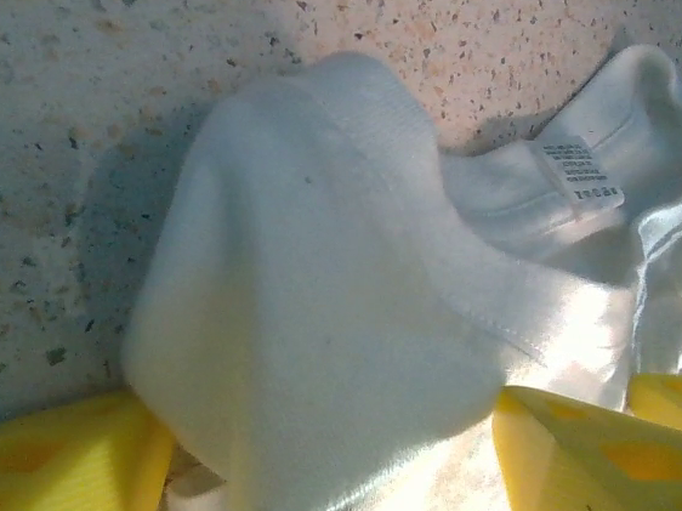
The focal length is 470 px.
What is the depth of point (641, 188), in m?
0.167
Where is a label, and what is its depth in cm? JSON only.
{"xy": [567, 158], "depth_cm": 14.6}
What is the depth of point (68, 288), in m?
0.082
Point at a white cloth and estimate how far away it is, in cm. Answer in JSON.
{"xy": [352, 284], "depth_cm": 8.8}
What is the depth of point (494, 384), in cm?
10.4
